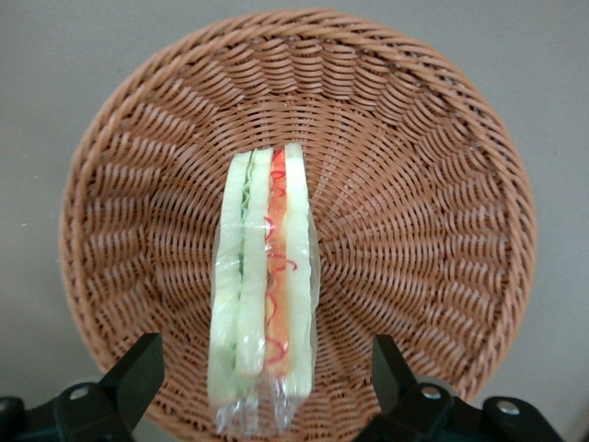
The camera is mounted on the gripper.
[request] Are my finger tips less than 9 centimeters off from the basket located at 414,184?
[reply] Nope.
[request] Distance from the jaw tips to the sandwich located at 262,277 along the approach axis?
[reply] That'd be 1.7 centimeters.
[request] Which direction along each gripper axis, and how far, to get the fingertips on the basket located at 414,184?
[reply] Shift 9.6 centimeters right, 6.6 centimeters up and 10.0 centimeters forward.
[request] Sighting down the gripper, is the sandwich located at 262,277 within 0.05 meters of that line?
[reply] Yep.
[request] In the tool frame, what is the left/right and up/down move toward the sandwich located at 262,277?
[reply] Go 0.5 centimeters left and 2.4 centimeters up.
